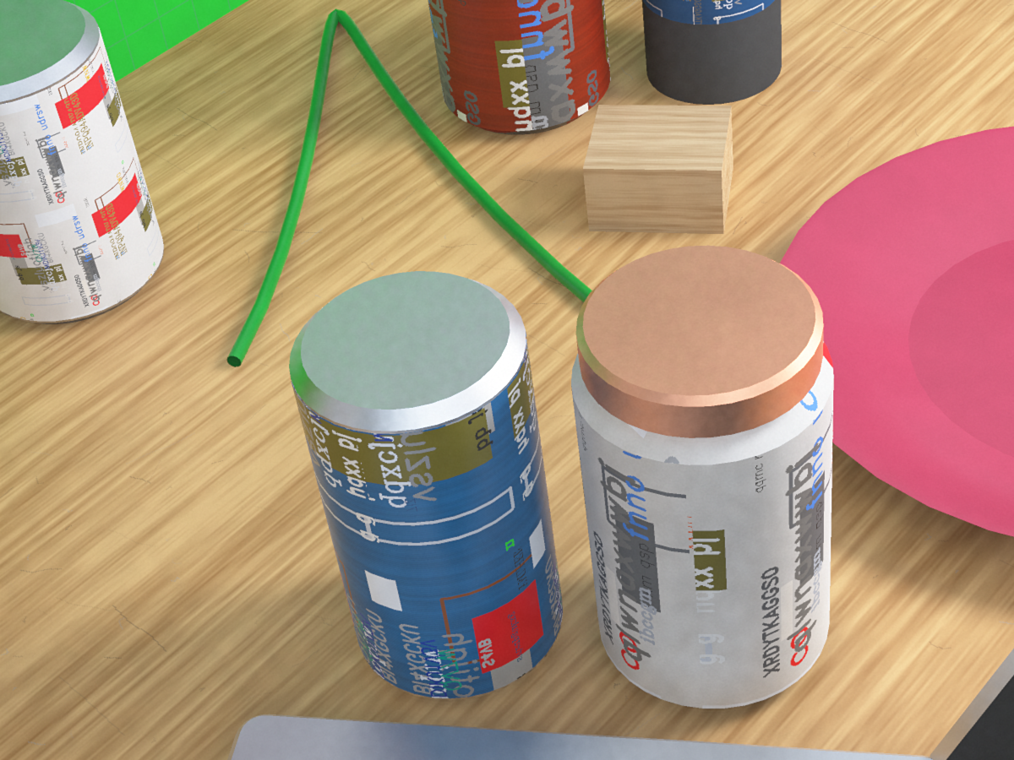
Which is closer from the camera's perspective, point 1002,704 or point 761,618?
point 1002,704

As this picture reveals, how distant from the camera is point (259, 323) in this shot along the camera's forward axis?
0.689 metres

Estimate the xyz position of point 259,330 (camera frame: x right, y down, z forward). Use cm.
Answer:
(-9.6, -1.9, 69.1)

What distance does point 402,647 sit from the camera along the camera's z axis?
529mm

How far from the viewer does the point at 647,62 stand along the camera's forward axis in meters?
0.786

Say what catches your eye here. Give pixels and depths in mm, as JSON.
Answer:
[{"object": "jar", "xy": [706, 472], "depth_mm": 460}, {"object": "block", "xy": [659, 169], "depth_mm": 689}]

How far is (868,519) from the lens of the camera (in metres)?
0.583

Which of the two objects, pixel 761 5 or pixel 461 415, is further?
pixel 761 5

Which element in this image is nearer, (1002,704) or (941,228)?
(1002,704)

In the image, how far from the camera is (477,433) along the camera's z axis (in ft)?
1.557

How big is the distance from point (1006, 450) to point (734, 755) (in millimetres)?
158

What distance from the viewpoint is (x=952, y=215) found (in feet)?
2.233

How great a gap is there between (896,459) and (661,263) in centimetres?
13.5

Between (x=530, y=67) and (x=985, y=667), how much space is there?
0.329 meters

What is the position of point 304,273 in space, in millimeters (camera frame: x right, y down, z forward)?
(-81, -43, 715)

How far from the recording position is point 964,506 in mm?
557

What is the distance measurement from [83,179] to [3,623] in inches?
6.87

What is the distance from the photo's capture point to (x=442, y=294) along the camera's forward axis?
1.640ft
